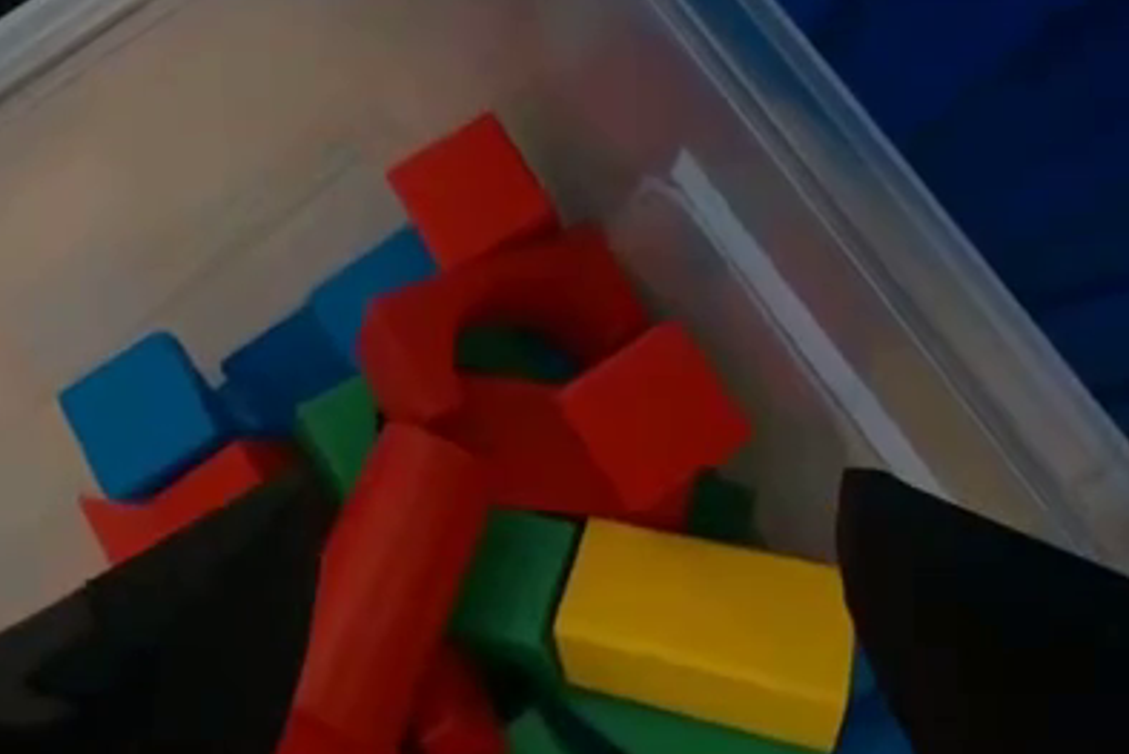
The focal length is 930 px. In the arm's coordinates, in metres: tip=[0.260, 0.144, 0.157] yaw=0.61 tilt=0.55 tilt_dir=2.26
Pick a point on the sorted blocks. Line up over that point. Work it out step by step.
Sorted blocks: at (500, 537)
Spot straight below the gripper: (573, 519)
Offset right in the image ≈ -0.016 m
Offset up in the image ≈ -0.004 m
Image right, in the arm's axes = (cos(yaw), sin(yaw)) = (cos(0.61), sin(0.61)) = (0.820, 0.573)
Image up, in the arm's axes = (-sin(yaw), cos(yaw)) = (-0.573, 0.820)
Move = offset right · image right + offset up · image up = -0.016 · (0.820, 0.573) + (-0.004) · (-0.573, 0.820) = (-0.011, -0.012) m
Target = tip + move = (0.260, 0.144) + (-0.011, -0.012) = (0.249, 0.132) m
Length of the move = √((-0.011)² + (-0.012)²) = 0.016 m
Lined up before moving (within 0.02 m)? 0.016 < 0.02, so yes
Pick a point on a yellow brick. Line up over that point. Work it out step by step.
Yellow brick: at (709, 635)
Spot straight below the gripper: (573, 519)
Offset right in the image ≈ 0.027 m
Offset up in the image ≈ -0.024 m
Image right, in the arm's axes = (cos(yaw), sin(yaw)) = (cos(0.61), sin(0.61)) = (0.820, 0.573)
Image up, in the arm's axes = (-sin(yaw), cos(yaw)) = (-0.573, 0.820)
Move = offset right · image right + offset up · image up = 0.027 · (0.820, 0.573) + (-0.024) · (-0.573, 0.820) = (0.036, -0.004) m
Target = tip + move = (0.260, 0.144) + (0.036, -0.004) = (0.296, 0.140) m
Length of the move = √(0.036² + (-0.004)²) = 0.036 m
Lined up before moving (within 0.02 m)? 0.036 ≥ 0.02, so no
